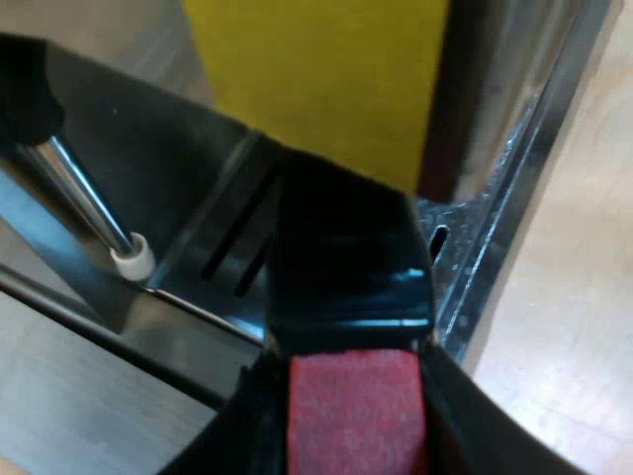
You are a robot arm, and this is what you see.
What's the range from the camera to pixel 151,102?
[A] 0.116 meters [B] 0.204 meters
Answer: B
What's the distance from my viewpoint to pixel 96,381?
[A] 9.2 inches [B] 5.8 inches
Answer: A
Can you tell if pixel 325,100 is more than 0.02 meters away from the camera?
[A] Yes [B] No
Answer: A
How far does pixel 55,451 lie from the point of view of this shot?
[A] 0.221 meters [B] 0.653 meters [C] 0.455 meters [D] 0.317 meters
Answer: A
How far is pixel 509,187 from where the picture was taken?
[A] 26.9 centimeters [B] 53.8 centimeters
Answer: A
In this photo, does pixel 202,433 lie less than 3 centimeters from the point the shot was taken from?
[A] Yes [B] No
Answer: B
